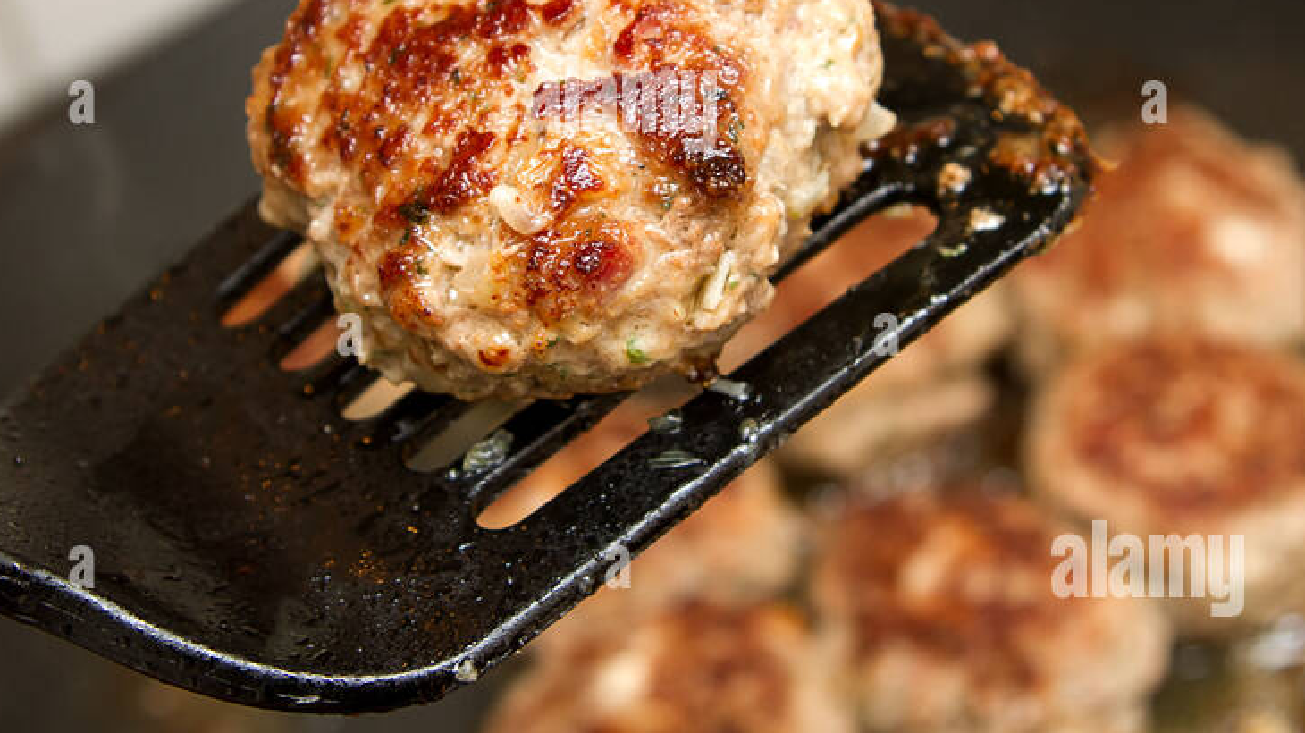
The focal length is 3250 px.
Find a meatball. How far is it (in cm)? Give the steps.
Location: (565, 122)
Edge pixels: (269, 220), (873, 20)
Size in the image = √((873 - 269)² + (220 - 20)²) = 636 px
Real size ≈ 6.3 cm
Depth = focal length × real size / size in the image = 3250 × 6.3 / 636 = 32.2 cm
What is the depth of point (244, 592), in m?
0.315
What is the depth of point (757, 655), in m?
0.455
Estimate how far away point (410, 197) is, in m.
0.321
